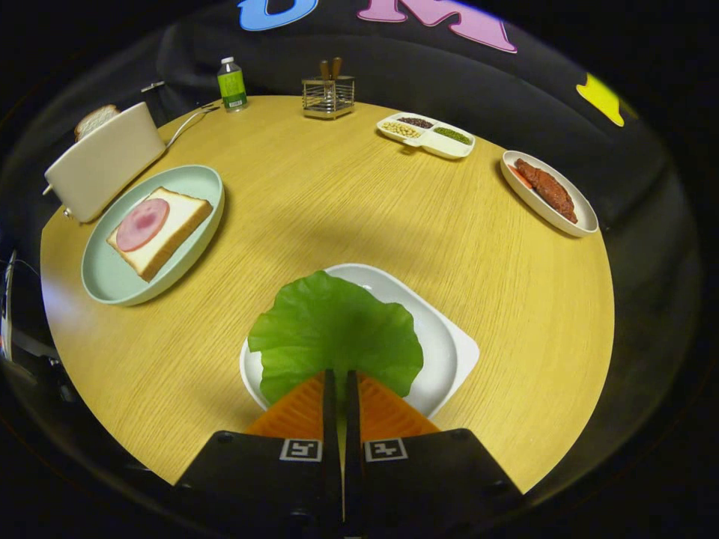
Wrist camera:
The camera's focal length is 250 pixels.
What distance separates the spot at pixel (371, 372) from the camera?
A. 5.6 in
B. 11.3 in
A
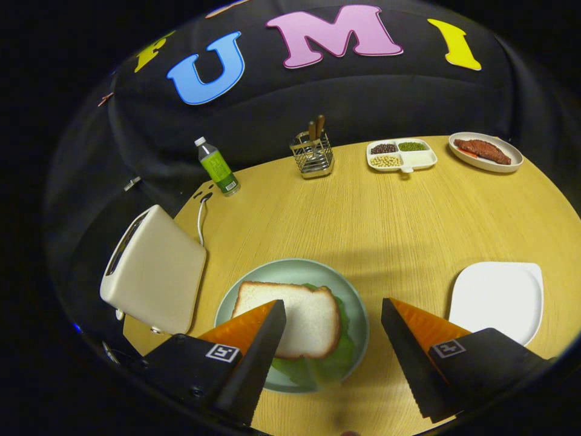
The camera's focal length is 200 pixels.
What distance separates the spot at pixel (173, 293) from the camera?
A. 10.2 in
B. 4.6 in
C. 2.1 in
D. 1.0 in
A
